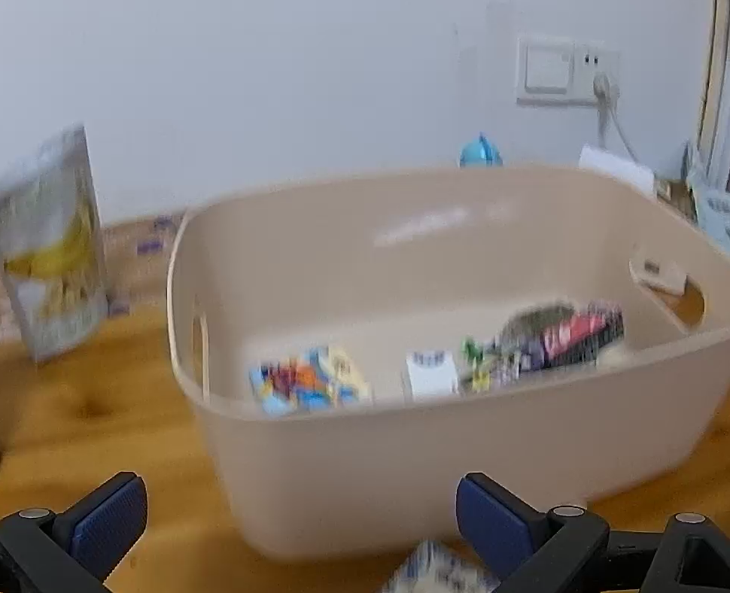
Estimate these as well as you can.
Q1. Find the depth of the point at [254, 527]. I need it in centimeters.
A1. 22.9 cm

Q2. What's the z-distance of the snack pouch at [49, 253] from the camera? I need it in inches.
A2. 14.4 in

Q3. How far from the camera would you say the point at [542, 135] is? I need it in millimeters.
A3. 726 mm

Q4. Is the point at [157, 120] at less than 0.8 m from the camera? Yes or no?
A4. yes

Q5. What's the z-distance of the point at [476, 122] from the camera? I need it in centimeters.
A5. 68.4 cm

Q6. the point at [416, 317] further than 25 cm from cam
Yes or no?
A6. yes

